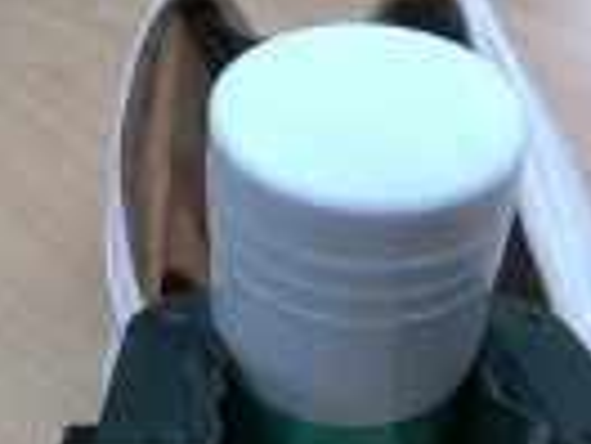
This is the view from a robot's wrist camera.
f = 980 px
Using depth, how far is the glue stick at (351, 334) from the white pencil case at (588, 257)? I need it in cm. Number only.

13.1

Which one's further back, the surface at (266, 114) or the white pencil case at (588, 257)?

white pencil case at (588, 257)

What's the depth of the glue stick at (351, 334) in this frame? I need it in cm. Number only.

7.7

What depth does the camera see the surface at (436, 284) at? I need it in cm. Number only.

7.6

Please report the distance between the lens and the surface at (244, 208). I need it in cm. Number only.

7.5

